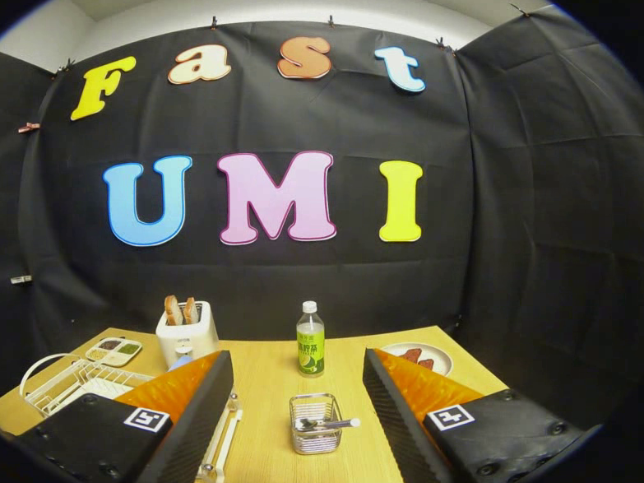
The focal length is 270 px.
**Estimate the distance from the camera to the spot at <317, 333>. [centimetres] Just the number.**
51.8

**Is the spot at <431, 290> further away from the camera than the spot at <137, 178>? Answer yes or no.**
yes

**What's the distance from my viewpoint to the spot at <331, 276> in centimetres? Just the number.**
80.8

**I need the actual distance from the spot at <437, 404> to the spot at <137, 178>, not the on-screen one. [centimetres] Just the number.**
89.4

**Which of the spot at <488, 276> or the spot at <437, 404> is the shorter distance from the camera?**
spot at <437, 404>

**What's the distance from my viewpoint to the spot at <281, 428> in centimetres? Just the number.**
36.3

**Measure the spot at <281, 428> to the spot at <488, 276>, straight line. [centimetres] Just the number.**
87.5

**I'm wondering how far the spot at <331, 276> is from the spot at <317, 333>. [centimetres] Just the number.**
30.7

